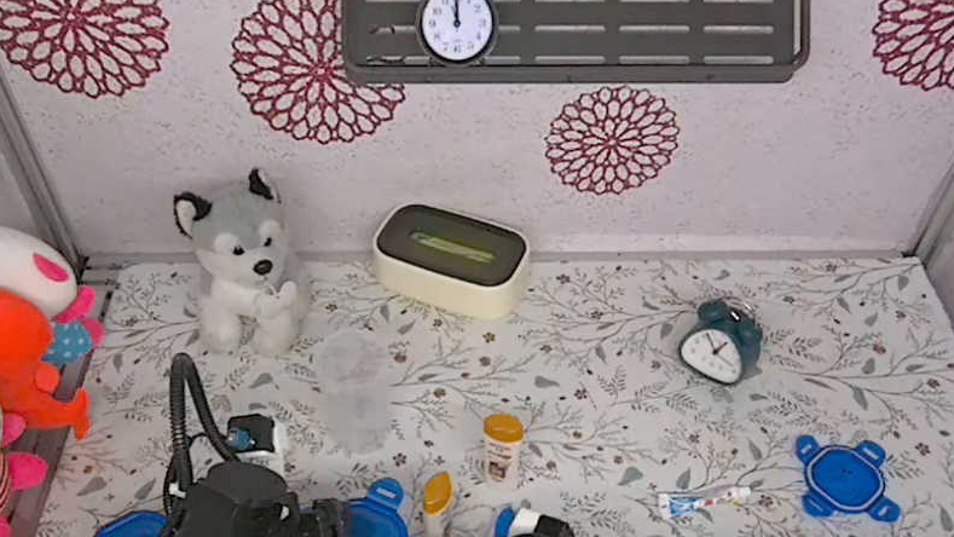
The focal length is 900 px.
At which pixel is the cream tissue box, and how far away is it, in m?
(470, 265), 1.151 m
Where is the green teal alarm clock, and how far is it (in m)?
(722, 347), 1.077 m
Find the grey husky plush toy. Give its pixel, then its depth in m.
(255, 292), 1.049 m
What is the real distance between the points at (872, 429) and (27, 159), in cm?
108.0
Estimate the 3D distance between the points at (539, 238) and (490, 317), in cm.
16.4
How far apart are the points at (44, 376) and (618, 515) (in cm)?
65.2
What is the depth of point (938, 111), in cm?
111.3
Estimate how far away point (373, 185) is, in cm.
119.9
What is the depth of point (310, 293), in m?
1.200
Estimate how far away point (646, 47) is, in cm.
95.1
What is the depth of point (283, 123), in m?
1.125
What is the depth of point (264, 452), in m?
0.717
